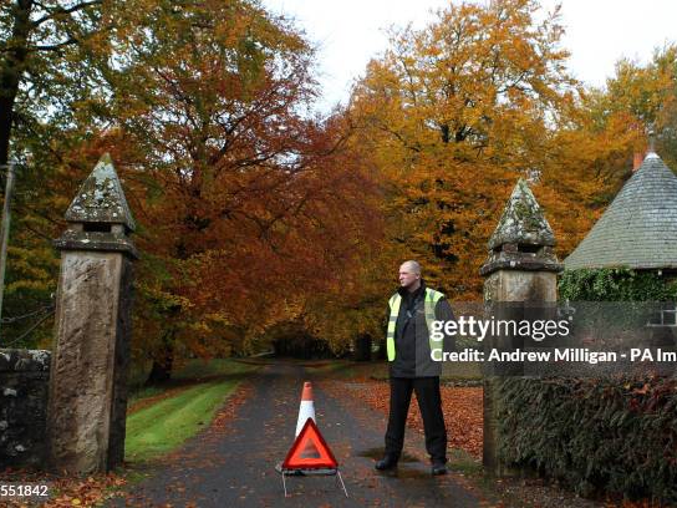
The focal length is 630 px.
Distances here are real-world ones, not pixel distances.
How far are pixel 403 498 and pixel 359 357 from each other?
2777cm

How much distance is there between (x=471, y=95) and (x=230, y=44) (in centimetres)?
1079

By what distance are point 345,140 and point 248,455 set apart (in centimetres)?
1301

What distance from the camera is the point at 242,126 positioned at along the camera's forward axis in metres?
18.5

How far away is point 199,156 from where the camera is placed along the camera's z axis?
56.4ft

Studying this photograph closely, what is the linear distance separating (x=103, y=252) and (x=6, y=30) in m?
7.65

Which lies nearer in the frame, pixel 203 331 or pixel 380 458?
pixel 380 458

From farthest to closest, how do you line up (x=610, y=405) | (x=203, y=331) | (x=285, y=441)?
(x=203, y=331) → (x=285, y=441) → (x=610, y=405)

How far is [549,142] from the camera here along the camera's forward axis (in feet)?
72.0

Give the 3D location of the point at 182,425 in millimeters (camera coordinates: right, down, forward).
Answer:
(-2689, 2947, 10820)

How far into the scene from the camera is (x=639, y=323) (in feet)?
18.9

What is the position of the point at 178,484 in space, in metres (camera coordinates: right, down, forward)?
(-1.55, 2.24, 6.09)

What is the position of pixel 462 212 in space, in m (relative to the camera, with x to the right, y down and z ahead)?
(4.20, -1.41, 21.18)

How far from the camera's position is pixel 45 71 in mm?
11514

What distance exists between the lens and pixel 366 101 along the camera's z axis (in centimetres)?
2286

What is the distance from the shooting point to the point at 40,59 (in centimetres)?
1135

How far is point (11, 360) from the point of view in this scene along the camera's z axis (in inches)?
255

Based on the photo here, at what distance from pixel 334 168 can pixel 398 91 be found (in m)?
6.32

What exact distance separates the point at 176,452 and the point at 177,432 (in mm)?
2072

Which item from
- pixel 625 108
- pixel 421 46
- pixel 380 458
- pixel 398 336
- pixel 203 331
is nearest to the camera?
pixel 398 336

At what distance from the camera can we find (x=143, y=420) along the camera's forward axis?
12.3 m

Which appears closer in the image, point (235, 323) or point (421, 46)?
point (235, 323)

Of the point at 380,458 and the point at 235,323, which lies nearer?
the point at 380,458
